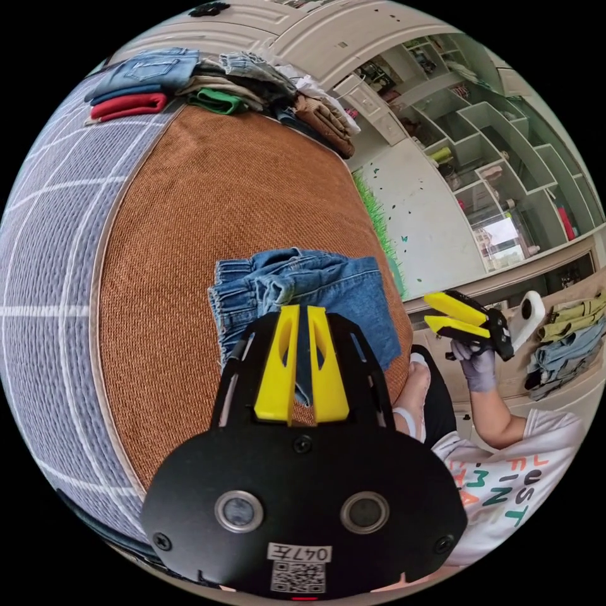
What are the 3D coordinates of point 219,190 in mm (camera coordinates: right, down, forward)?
(-172, -238, 292)

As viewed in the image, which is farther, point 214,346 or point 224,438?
point 214,346

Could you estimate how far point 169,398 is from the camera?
0.556 feet

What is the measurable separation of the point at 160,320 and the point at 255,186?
355mm

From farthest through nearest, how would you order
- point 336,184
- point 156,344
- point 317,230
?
point 336,184
point 317,230
point 156,344

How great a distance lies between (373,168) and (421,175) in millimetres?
663

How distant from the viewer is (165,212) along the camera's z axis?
216 mm

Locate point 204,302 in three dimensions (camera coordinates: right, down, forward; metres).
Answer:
(-0.146, -0.008, 0.235)

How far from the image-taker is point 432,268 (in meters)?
1.508

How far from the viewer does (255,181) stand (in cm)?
35.8

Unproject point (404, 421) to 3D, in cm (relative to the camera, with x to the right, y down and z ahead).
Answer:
(29.8, 33.8, 40.9)

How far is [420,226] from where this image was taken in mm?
1532

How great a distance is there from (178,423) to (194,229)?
0.293m

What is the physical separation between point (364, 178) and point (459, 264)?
5.250 ft

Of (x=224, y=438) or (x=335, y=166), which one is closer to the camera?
(x=224, y=438)

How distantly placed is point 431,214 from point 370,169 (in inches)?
41.49

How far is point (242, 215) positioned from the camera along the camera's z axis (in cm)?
31.4

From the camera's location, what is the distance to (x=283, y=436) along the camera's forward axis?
0.049 m

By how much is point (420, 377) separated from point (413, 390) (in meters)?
0.056

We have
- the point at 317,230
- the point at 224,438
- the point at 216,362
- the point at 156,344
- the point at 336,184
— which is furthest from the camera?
the point at 336,184

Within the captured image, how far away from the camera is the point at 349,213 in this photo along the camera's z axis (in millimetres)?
603

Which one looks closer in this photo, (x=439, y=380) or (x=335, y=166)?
(x=439, y=380)

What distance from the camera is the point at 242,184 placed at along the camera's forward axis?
0.332 metres
